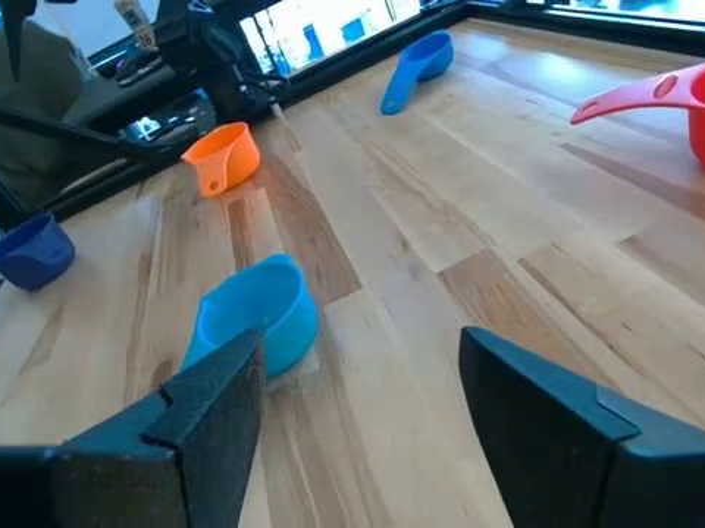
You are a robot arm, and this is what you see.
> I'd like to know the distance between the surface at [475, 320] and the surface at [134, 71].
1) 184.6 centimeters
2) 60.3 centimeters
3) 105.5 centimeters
3
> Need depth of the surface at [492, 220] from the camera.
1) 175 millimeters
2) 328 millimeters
2
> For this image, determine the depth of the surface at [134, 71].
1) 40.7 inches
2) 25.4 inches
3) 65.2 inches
1
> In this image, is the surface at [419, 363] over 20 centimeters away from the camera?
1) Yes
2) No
1
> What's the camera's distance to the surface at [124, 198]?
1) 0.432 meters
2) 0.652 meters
2
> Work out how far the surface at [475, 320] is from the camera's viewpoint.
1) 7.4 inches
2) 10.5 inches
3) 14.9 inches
2
